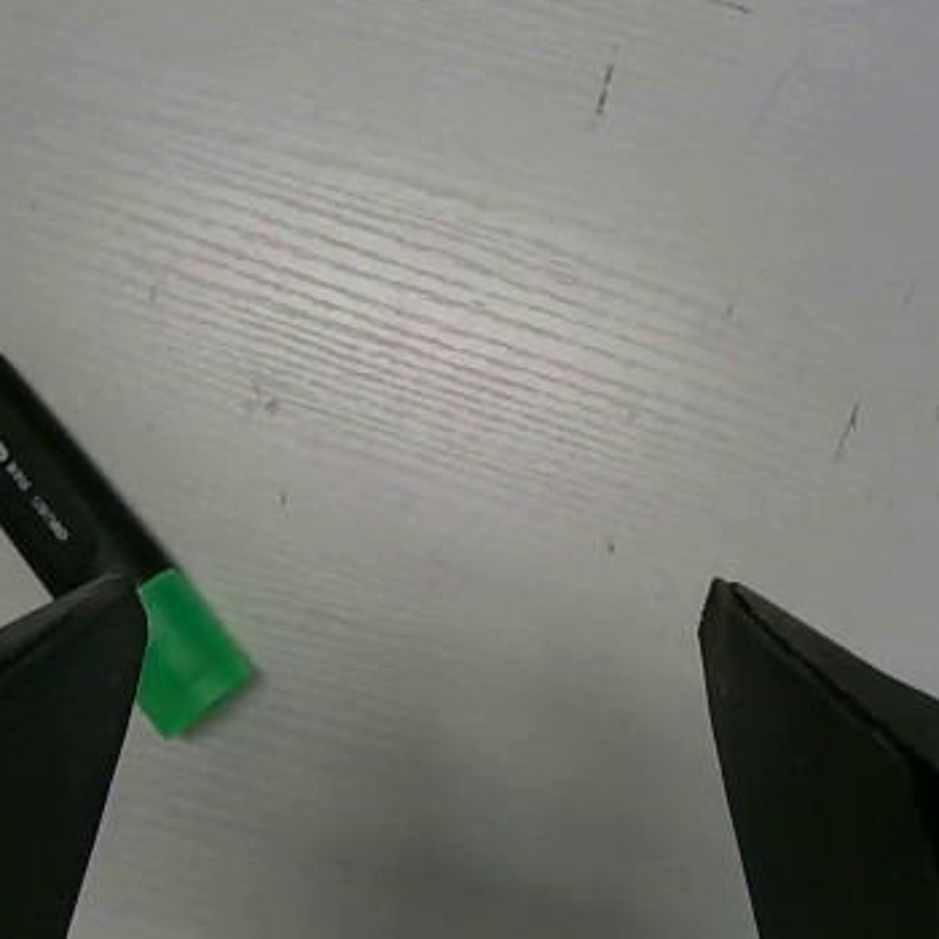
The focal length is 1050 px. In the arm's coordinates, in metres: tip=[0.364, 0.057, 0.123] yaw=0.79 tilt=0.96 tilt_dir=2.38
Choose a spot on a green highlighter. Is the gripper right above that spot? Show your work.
Green highlighter: pixel (20, 460)
Where the gripper would land: (451, 588)
Offset right in the picture ≈ -0.103 m
Offset up in the picture ≈ 0.030 m
Picture right, in the arm's axes = (cos(yaw), sin(yaw)) = (cos(0.79), sin(0.79)) = (0.704, 0.710)
Picture up, in the arm's axes = (-sin(yaw), cos(yaw)) = (-0.710, 0.704)
Move = offset right · picture right + offset up · picture up = -0.103 · (0.704, 0.710) + 0.030 · (-0.710, 0.704) = (-0.094, -0.052) m
Goal = tip + move = (0.364, 0.057) + (-0.094, -0.052) = (0.270, 0.005) m
Length of the move = √((-0.094)² + (-0.052)²) = 0.107 m
Lined up (within 0.02 m)? 0.107 ≥ 0.02, so no
